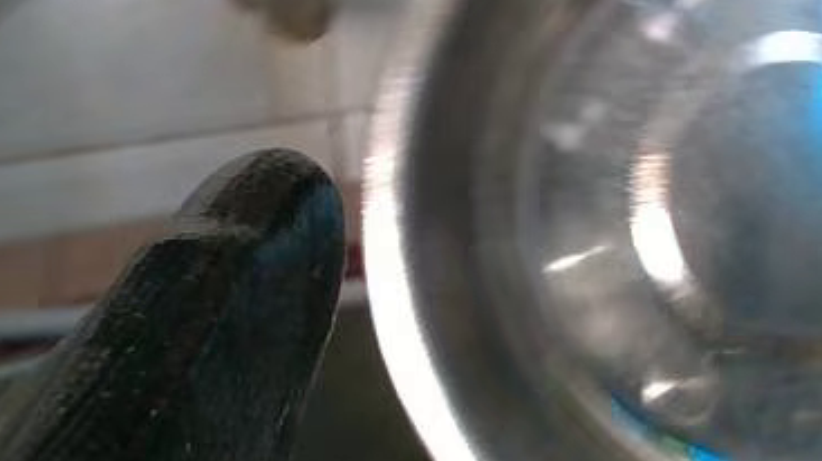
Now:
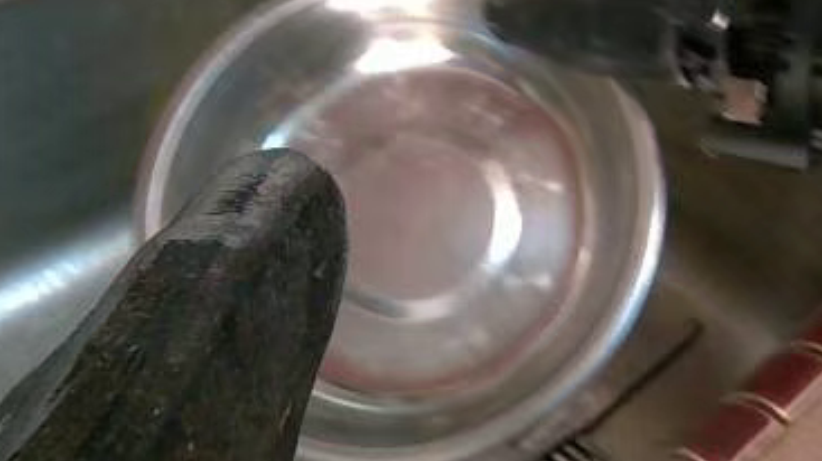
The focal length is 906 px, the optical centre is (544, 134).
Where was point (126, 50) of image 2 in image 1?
hidden
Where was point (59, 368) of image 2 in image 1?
on the gripper
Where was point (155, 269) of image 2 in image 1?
on the gripper
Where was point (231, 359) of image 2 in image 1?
on the gripper
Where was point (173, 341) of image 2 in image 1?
on the gripper
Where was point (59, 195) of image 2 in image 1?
out of view
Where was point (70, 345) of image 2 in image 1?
on the gripper
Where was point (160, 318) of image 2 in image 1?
on the gripper
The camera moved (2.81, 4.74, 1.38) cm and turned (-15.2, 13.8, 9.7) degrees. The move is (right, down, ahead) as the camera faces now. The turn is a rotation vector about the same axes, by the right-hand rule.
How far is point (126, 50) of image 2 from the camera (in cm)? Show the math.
Same point in image 1: hidden, so can't triangulate
Estimated depth ≈ 38.2 cm
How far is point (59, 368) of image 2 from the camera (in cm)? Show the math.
Same point in image 1: it moves with the camera, so can't triangulate
Estimated depth ≈ 6.4 cm
